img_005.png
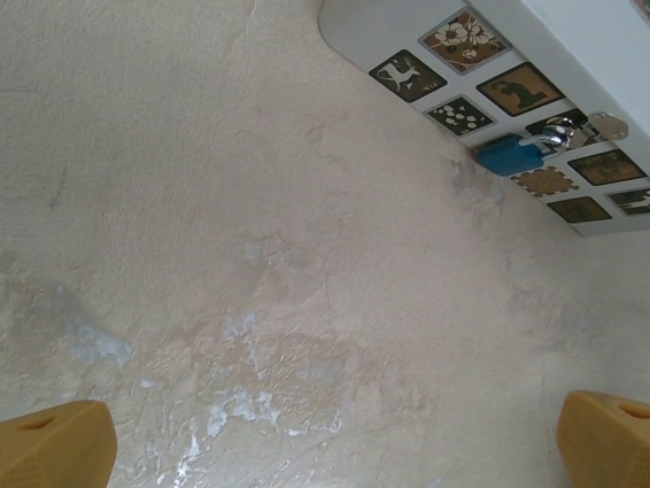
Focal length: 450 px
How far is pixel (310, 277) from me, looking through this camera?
~19.8 centimetres.

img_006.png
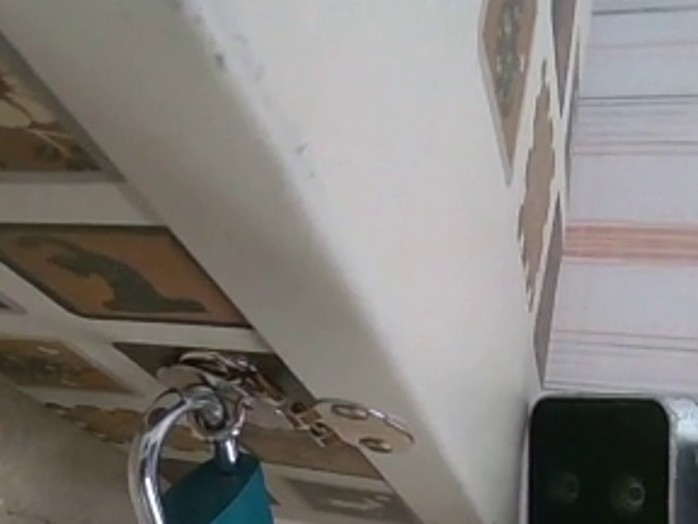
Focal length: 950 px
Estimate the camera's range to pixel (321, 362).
~11.9 centimetres.

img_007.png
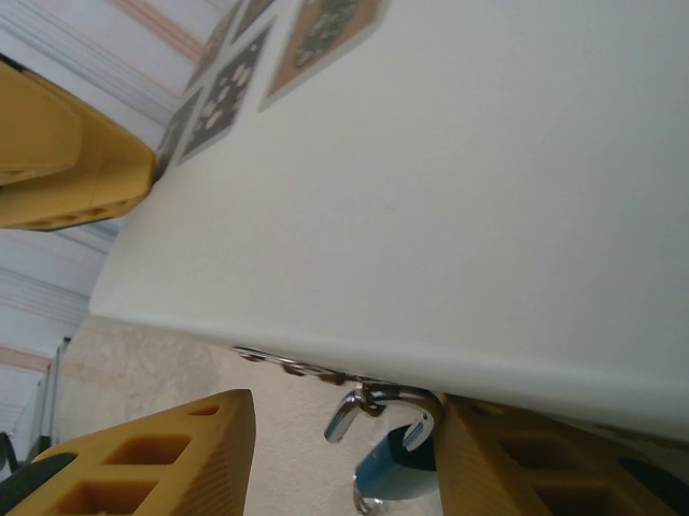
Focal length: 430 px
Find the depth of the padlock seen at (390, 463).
~10.0 centimetres.

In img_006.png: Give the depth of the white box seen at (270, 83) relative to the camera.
~7.4 centimetres.

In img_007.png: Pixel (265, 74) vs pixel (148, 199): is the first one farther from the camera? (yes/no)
No.

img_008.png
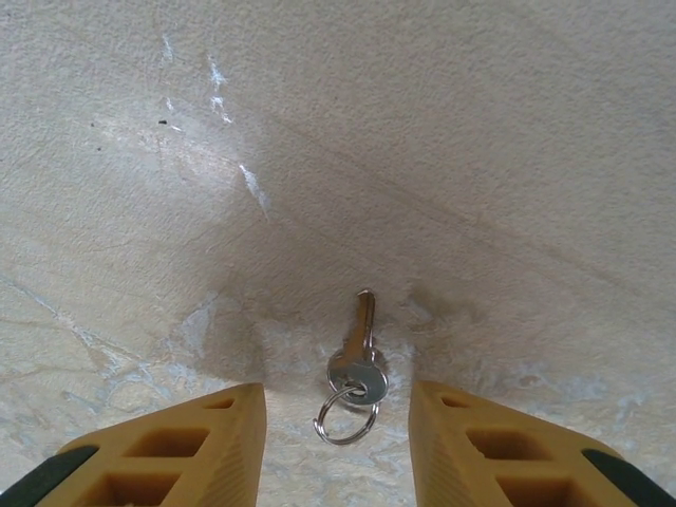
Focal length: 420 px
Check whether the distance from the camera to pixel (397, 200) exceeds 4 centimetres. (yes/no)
Yes.

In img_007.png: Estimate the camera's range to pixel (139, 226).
~13.5 centimetres.

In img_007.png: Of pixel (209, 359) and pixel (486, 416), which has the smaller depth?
Pixel (486, 416).

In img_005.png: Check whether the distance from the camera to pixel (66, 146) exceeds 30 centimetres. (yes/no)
No.

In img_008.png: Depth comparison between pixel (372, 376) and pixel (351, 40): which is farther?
Pixel (372, 376).

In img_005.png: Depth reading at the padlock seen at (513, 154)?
~23.2 centimetres.

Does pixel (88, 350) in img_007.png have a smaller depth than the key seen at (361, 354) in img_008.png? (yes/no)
No.

